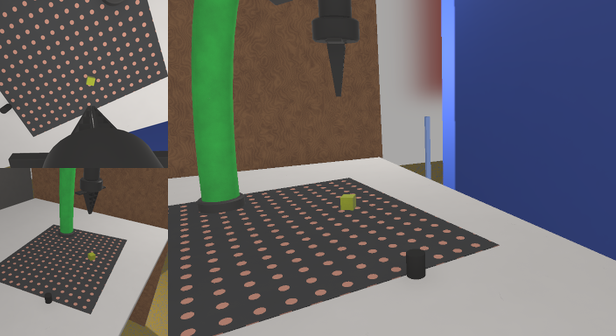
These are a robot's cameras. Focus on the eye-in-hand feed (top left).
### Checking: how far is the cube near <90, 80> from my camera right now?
35 cm

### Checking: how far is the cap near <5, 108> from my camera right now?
36 cm

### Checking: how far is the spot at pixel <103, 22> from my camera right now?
34 cm

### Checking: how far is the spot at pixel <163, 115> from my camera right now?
43 cm

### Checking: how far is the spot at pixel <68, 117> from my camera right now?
41 cm

